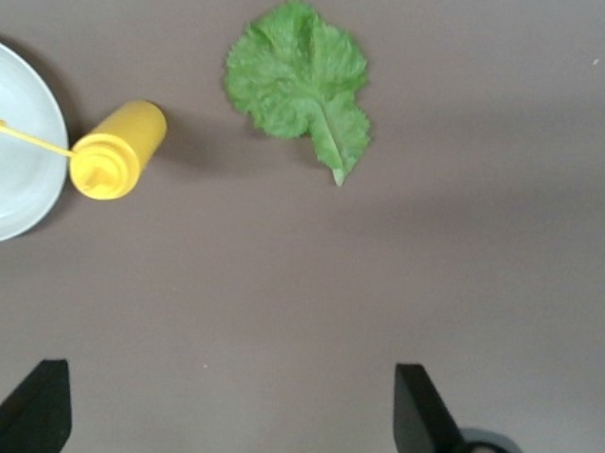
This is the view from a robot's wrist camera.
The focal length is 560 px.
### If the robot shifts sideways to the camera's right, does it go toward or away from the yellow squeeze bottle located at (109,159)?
Away from

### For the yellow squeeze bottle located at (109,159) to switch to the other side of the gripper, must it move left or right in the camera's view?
Right

